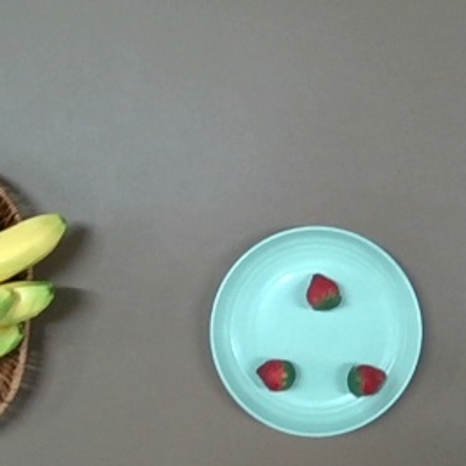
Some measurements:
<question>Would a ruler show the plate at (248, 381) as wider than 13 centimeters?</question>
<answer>yes</answer>
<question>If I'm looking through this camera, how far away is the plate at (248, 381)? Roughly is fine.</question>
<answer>66 centimeters</answer>
